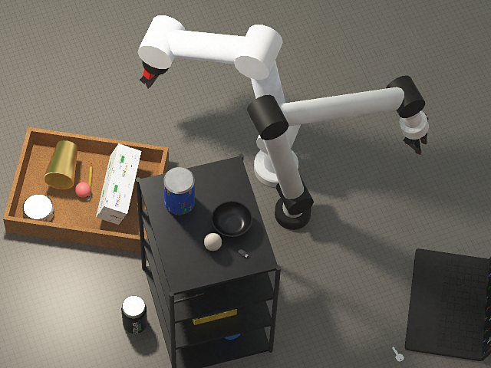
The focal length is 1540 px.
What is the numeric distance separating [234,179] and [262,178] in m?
0.531

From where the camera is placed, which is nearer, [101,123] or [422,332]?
[422,332]

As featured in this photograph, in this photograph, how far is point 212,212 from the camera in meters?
3.742

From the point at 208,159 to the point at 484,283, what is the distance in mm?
848

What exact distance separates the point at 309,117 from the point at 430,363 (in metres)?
0.758

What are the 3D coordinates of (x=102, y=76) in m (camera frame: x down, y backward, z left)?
(-0.315, -4.512, 0.418)

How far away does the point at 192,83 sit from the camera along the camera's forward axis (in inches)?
177.47

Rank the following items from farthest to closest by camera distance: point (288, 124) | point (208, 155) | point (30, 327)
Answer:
1. point (208, 155)
2. point (30, 327)
3. point (288, 124)

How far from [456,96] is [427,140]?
18.0 cm

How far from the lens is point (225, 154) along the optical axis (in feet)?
14.394

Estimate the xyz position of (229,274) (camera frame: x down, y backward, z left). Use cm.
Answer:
(21.4, -365.9, 3.9)

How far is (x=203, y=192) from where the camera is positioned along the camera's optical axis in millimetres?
3770

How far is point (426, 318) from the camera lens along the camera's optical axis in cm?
412.9

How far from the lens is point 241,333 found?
13.433ft

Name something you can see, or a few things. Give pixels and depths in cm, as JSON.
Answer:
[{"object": "bowl", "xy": [232, 218], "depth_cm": 373.0}, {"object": "ball", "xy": [83, 189], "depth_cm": 426.4}]

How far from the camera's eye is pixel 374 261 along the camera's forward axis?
4.227 metres

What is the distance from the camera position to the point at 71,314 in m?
4.122

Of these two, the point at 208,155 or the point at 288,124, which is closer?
the point at 288,124
